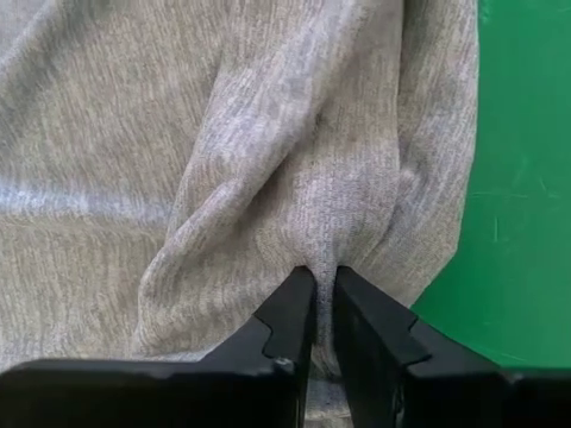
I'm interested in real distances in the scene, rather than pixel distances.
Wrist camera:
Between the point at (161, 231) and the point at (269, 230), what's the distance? A string stretched from the point at (161, 231) to the point at (269, 230) would measure 4.4 cm.
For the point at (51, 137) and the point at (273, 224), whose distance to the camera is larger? Comparing the point at (273, 224) and the point at (51, 137), the more distant object is the point at (51, 137).
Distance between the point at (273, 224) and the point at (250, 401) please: As the crow flies, the point at (273, 224) to the point at (250, 401) is 8.5 cm.
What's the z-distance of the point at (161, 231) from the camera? Judging by eye, the point at (161, 231) is 13.8 cm from the camera.
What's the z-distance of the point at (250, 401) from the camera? From the lens, the point at (250, 401) is about 3.4 cm away.
